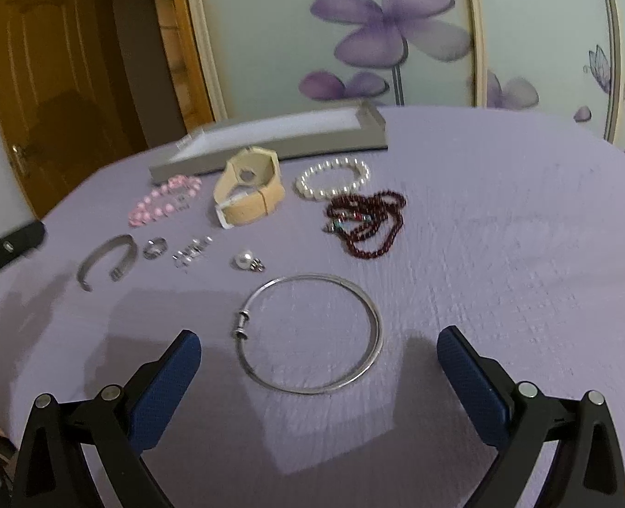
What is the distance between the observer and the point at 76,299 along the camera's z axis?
0.580 ft

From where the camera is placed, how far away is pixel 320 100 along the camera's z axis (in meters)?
0.76

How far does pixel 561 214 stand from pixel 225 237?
269 millimetres

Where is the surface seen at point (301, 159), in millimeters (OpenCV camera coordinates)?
(-12, -102, 297)

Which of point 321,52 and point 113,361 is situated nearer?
point 113,361

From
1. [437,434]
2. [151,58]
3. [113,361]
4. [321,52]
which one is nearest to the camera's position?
[437,434]

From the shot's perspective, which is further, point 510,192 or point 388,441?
point 510,192

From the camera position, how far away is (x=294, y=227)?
20.0 cm

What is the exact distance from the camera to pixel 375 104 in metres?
0.75

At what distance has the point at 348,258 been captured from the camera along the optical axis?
0.17 metres

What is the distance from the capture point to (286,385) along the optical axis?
4.40 inches

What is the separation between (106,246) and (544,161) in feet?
1.58

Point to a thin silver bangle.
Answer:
[310,332]

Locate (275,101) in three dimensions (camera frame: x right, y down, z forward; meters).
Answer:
(-0.113, -0.456, 0.763)

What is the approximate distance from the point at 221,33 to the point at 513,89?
0.95 metres

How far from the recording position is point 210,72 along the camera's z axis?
0.69m

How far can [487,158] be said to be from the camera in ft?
0.82

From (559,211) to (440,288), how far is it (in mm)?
149

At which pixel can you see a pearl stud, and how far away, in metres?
(246,260), 0.169 metres

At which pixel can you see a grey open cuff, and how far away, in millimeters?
[105, 261], 212 millimeters
